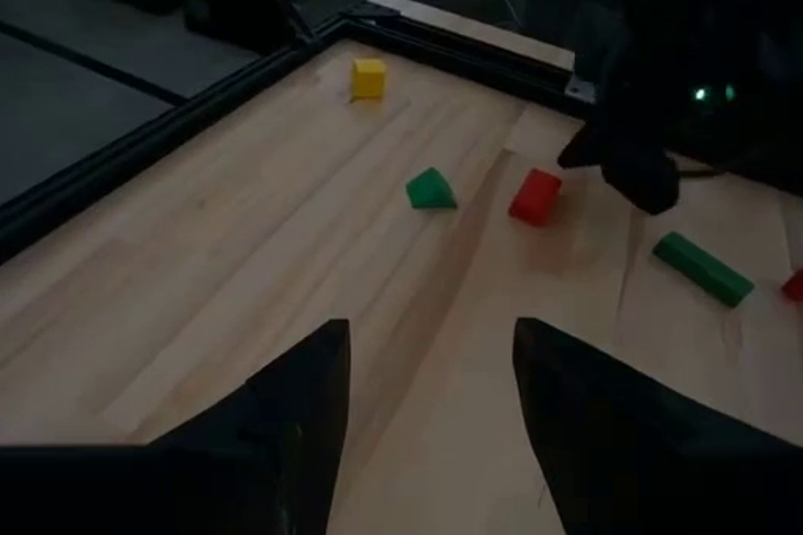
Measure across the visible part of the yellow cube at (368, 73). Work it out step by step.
Actual size ≈ 4.1 cm
Opposite edges: (368, 59), (368, 98)
Apparent size = 98 − 59 = 39 px
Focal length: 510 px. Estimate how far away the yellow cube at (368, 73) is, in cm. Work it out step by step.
Distance from the camera = focal length × actual size / apparent size = 510 × 4.1 / 39 = 53.6 cm
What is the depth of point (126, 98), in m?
1.981
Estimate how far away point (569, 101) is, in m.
0.582
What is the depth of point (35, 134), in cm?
175.4
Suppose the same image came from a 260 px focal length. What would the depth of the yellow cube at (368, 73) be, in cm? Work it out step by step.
Distance from the camera = focal length × actual size / apparent size = 260 × 4.1 / 39 = 27.3 cm
